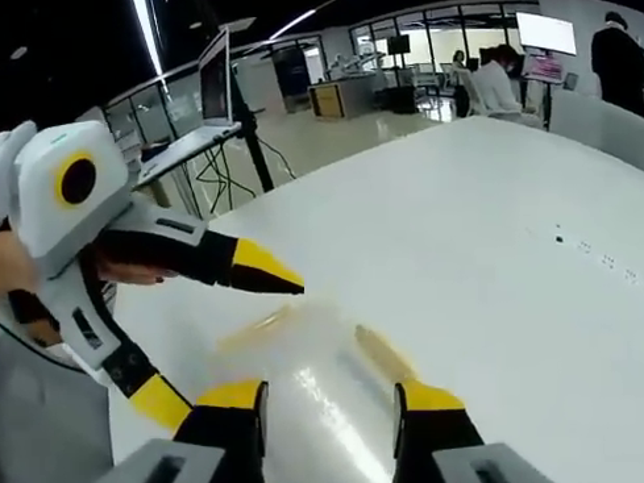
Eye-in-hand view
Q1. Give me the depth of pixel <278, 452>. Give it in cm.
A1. It's about 16.6 centimetres away.

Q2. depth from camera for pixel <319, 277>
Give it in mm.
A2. I'd say 324 millimetres.

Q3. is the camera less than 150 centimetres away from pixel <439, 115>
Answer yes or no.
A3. No

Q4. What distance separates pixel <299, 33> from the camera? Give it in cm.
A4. Pixel <299, 33> sits about 482.6 centimetres away.

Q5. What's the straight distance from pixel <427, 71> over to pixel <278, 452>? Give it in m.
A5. ~5.473 metres

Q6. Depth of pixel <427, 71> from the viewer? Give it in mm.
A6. 4097 millimetres.

